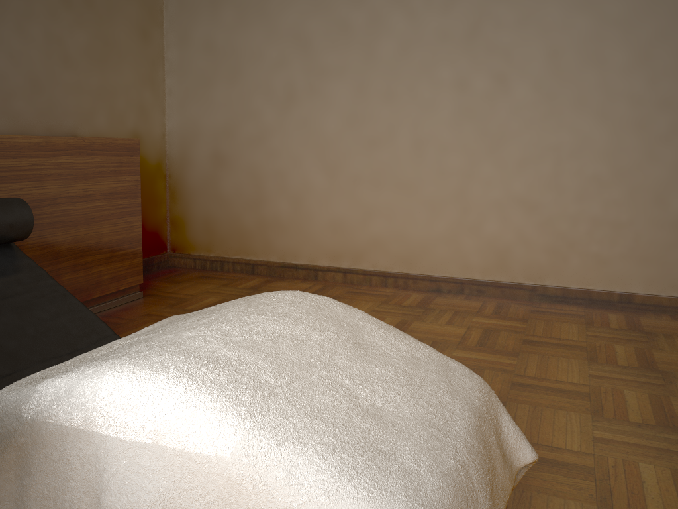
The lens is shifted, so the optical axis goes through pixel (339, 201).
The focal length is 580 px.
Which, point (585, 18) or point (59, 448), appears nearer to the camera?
point (59, 448)

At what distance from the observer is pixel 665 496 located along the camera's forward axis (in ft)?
4.74

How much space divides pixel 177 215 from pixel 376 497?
3.58m

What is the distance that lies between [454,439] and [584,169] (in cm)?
249

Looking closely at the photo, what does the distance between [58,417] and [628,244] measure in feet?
9.60

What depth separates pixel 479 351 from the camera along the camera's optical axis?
247cm

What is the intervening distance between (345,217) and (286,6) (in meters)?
1.38

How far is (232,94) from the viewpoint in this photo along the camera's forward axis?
389 cm

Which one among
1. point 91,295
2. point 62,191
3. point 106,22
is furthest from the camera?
point 106,22

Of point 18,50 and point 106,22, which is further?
point 106,22

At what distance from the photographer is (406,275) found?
3546mm

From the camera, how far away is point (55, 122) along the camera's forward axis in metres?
3.23

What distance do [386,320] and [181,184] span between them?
6.35 feet

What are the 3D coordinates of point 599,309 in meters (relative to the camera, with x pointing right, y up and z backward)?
(1.40, -0.57, -3.13)

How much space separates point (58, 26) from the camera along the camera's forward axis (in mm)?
3229

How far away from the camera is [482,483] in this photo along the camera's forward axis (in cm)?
97

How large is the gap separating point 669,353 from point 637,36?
158cm

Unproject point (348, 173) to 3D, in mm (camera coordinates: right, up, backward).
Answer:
(60, 173, -3636)

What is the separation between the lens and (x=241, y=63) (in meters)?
3.85

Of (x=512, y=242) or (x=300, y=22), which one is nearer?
(x=512, y=242)

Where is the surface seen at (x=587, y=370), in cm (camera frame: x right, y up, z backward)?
(96, -65, -226)

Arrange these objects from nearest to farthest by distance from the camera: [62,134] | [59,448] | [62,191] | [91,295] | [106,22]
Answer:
[59,448] < [62,191] < [91,295] < [62,134] < [106,22]

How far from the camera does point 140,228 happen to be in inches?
128
